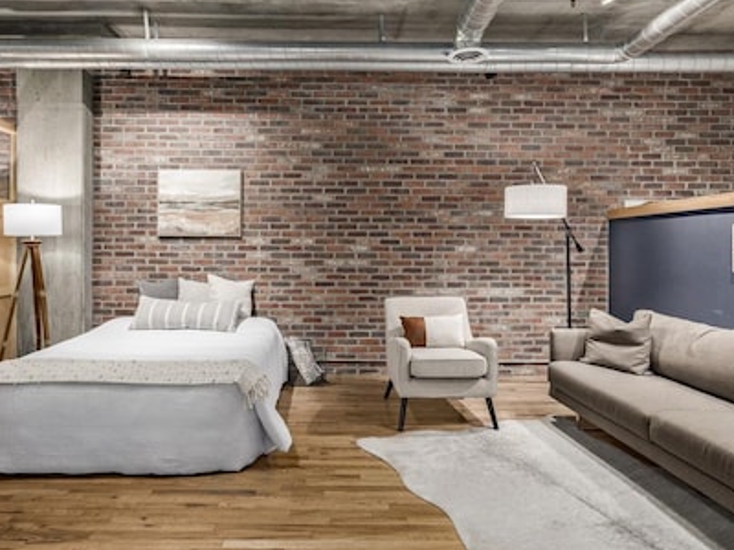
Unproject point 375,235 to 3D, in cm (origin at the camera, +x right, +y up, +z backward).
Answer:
(8, 40, -600)

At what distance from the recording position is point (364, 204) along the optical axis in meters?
5.97

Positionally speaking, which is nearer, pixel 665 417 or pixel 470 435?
pixel 665 417

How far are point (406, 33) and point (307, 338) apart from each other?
3039 millimetres

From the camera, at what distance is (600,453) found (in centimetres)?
392

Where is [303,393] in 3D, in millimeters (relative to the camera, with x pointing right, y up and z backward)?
(-562, -1032, -5344)

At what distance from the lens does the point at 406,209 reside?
6006 mm

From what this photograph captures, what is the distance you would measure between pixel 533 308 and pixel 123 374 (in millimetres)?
4104

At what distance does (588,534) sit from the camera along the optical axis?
2.82 meters

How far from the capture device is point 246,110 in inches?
229

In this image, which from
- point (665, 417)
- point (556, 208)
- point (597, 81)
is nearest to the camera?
point (665, 417)

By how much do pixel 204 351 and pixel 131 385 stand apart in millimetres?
707

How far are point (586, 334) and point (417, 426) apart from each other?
146 cm

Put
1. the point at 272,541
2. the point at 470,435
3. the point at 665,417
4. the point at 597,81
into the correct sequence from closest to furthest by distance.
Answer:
the point at 272,541 → the point at 665,417 → the point at 470,435 → the point at 597,81

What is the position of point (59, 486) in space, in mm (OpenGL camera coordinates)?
(-1662, -1140, -3242)

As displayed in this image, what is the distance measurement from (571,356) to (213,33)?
4.10 m

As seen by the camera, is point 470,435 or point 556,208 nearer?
point 470,435

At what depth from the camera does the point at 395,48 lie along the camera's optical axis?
15.9 ft

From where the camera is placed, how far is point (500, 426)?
4.41 meters

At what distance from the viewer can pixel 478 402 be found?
5.08 metres

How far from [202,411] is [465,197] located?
361 centimetres

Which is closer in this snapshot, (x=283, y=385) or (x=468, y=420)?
(x=468, y=420)

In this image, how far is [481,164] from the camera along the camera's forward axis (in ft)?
19.8
